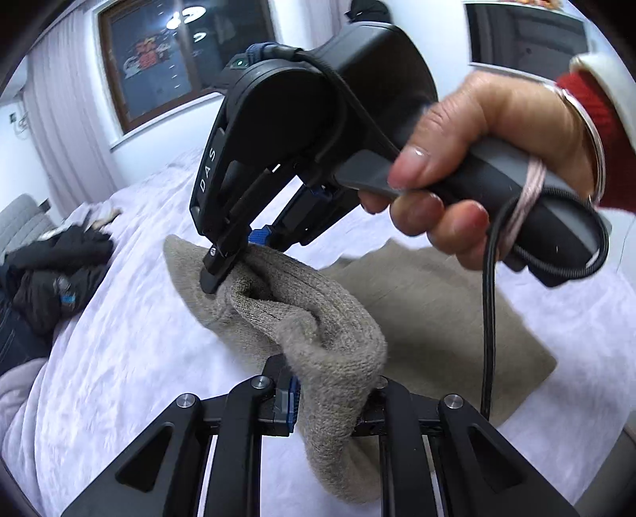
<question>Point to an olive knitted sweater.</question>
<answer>(x=437, y=302)</answer>
